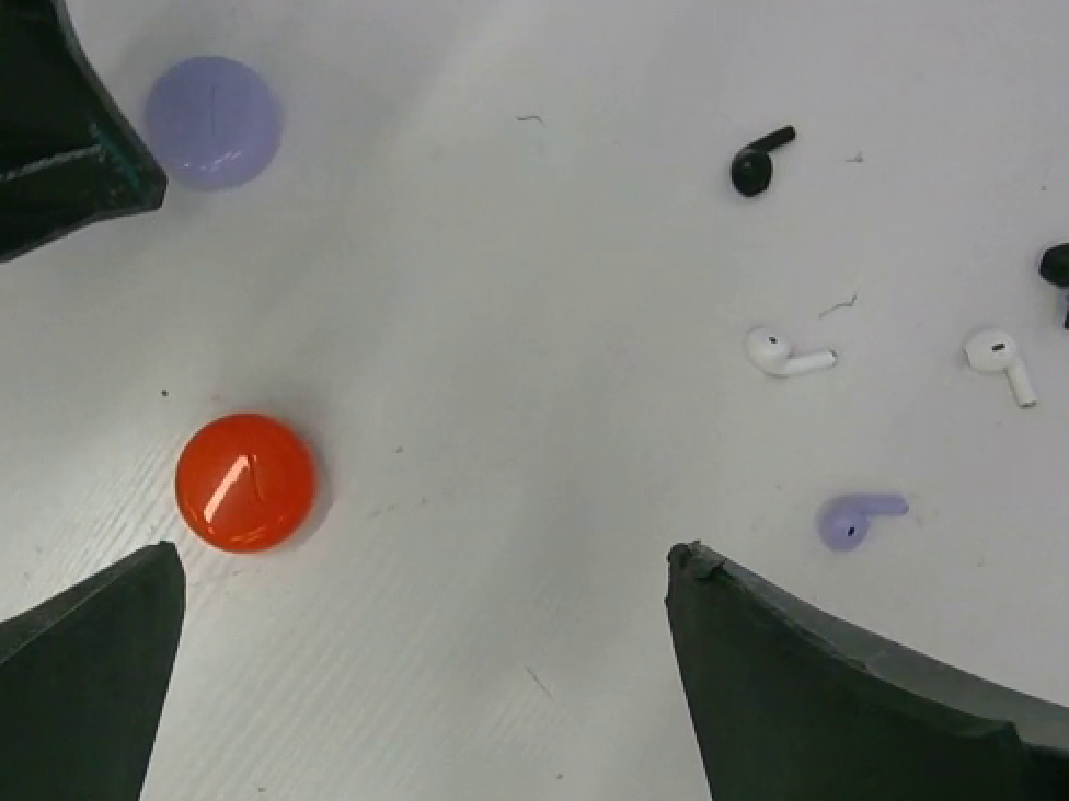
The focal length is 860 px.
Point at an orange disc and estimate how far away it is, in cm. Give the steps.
Position in the image: (246, 471)
Edges: (176, 483), (314, 483)
Size in pixels = 314 − 176 = 138 px
Actual size ≈ 4.8 cm
Depth = focal length × actual size ÷ size in pixels = 860 × 4.8 ÷ 138 = 29.9 cm
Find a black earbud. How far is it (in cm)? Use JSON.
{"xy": [752, 167], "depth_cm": 31.6}
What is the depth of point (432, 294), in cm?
31.9
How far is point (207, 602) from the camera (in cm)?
30.8
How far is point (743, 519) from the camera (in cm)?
30.9
